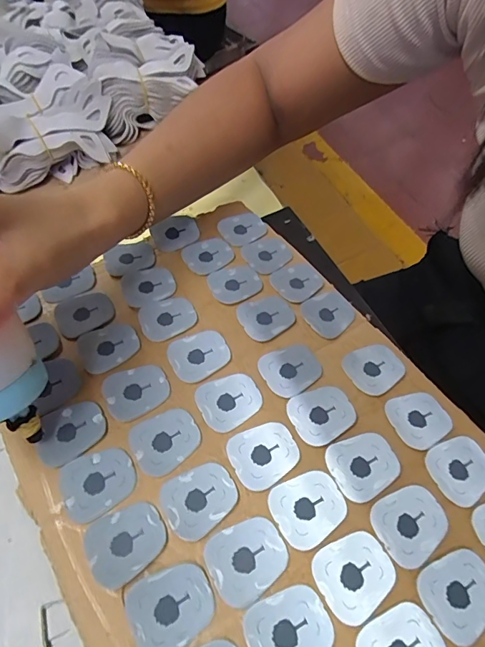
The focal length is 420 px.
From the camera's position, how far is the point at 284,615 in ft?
0.65

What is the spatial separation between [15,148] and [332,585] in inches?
18.10

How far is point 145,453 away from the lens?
242mm

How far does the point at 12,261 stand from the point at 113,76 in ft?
1.18

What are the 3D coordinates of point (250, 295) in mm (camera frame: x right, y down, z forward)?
(6, -20, 313)

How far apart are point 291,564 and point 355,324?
0.538 ft

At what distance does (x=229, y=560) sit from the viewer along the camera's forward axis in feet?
0.69

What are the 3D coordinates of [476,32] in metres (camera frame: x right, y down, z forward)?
(0.120, -0.149, 0.217)

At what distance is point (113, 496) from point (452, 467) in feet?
0.63

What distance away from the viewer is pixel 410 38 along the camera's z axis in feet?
0.80

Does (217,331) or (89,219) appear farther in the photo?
(217,331)

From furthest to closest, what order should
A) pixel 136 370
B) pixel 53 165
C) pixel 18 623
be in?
1. pixel 53 165
2. pixel 136 370
3. pixel 18 623

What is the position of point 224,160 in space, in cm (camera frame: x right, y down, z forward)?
(-1.4, -12.7, 33.0)

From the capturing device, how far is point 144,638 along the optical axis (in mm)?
192

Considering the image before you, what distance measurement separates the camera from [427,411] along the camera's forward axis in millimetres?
265

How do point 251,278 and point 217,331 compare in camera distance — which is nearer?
point 217,331

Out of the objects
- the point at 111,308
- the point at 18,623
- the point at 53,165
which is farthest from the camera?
the point at 53,165

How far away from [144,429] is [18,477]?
2.82 inches

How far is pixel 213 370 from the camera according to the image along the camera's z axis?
0.899 feet

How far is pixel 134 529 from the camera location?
21.8 centimetres

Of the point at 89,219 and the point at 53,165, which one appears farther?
the point at 53,165

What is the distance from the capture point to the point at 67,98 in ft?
1.49

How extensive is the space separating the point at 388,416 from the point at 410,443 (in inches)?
0.76
